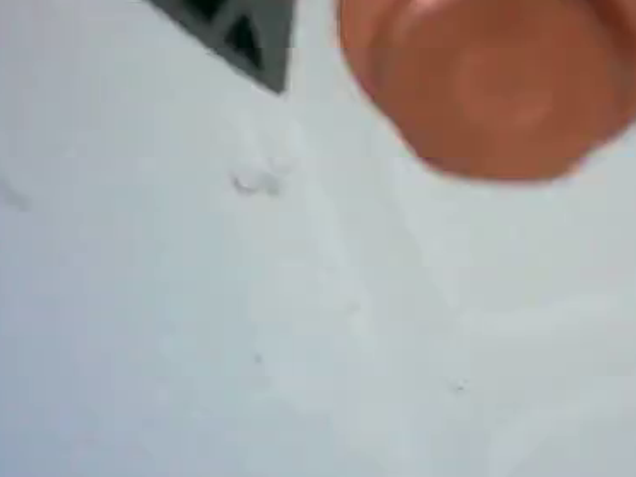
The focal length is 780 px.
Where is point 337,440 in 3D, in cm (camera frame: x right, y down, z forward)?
(0.7, 7.1, 27.7)

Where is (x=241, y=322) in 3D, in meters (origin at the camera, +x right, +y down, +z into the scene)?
(-0.026, 0.029, 0.268)

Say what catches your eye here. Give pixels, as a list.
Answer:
- copper bolt (506,26)

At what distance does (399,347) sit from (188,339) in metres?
0.07

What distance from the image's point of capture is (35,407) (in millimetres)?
250

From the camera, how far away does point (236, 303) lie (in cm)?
26.8

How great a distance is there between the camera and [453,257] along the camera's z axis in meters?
0.29

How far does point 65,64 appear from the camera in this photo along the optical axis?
25.6cm

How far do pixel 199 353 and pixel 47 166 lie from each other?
0.258 ft

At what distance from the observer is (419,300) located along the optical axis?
283 mm

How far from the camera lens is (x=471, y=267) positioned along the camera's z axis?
11.32 inches

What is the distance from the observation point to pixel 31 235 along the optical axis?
0.824 feet

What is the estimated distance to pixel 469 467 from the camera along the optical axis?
0.939 feet

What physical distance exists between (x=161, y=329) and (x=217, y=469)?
5.1 cm

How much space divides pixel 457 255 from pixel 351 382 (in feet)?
0.20
